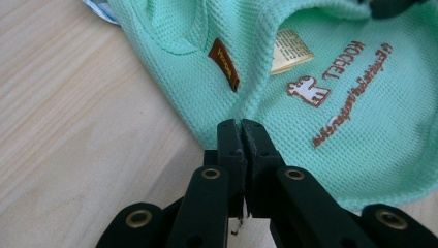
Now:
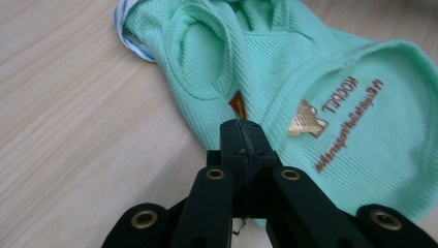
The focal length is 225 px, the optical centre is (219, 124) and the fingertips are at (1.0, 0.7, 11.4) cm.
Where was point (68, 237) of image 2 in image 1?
[47, 209]
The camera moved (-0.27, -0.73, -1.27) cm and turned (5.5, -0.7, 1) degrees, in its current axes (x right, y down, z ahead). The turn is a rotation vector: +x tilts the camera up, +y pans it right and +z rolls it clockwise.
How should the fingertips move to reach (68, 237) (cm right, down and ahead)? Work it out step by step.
In image 1: (47, 209)
Lens distortion: small
Corrected for the turn = (47, 209) rotated by (-5.5, 0.7, -1) degrees = (46, 237)
Disparity in x = 46 - 68 = -22 px
Pixels from centre = 46 - 219 = -173 px
Depth = (focal length * move right - pixels from centre * move ahead) / disparity = (225 * (-0.27) - (-173) * (-1.27)) / (-22) = (-60.75 - 219.71) / (-22) = -280.46 / (-22) = 12.7 cm
Right of the camera = (x - centre x) * depth / focal length = (68 - 219) * 12.7 / 225 = -8.5 cm
Down from the camera = (y - centre y) * depth / focal length = (237 - 124) * 12.7 / 225 = 6.4 cm
From the fingertips = (right, down, depth) - fingertips = (-8.5, 6.4, 12.7) - (1.0, 0.7, 11.4) = (-9.5, 5.7, 1.3) cm
Between the fingers? no
